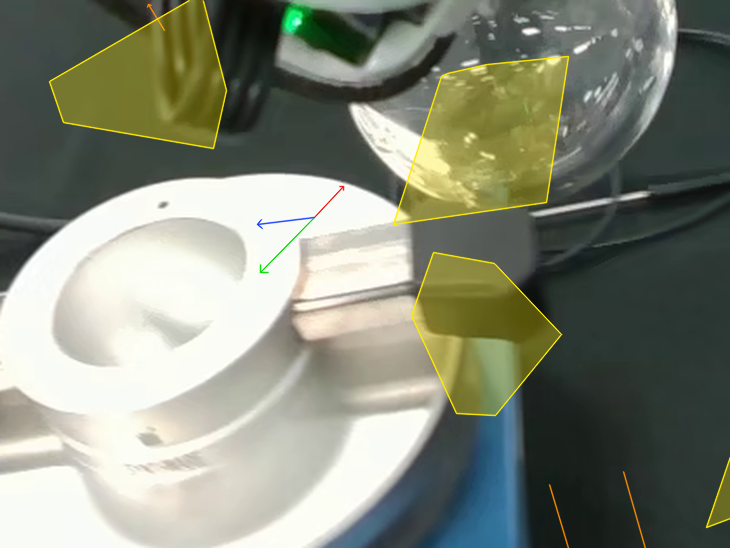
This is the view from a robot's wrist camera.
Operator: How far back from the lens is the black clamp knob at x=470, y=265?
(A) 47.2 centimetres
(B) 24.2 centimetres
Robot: (B)
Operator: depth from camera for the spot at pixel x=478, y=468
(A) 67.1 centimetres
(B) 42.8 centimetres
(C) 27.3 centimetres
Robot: (C)
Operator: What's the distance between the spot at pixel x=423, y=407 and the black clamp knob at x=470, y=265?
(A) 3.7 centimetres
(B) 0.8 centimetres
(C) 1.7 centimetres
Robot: (A)
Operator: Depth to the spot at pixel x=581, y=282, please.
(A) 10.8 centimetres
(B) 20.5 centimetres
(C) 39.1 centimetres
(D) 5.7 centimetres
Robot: (C)
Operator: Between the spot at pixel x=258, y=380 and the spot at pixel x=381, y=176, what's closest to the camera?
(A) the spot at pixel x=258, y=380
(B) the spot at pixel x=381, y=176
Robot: (A)
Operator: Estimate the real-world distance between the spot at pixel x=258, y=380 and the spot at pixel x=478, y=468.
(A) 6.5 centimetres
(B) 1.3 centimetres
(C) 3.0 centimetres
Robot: (A)
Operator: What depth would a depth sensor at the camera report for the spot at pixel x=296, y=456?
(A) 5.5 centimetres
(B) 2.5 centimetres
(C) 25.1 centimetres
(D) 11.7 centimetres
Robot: (C)
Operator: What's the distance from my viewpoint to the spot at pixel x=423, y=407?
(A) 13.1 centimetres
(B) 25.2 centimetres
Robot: (B)
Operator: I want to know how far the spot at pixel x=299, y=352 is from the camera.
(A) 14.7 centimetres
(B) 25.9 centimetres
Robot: (B)
